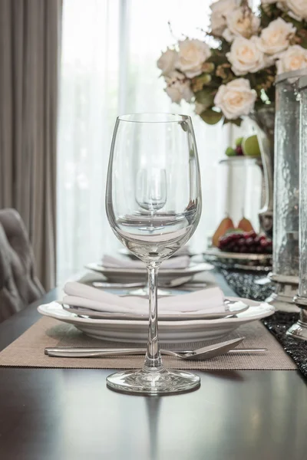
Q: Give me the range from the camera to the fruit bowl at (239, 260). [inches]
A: 78.7 inches
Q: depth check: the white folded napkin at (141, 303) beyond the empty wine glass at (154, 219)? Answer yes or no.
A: yes
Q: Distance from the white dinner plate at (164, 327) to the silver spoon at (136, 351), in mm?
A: 43 millimeters
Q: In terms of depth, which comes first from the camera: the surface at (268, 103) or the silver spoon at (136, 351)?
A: the silver spoon at (136, 351)
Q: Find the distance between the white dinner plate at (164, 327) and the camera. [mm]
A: 1074 millimeters
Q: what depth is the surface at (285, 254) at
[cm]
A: 139.5 centimeters
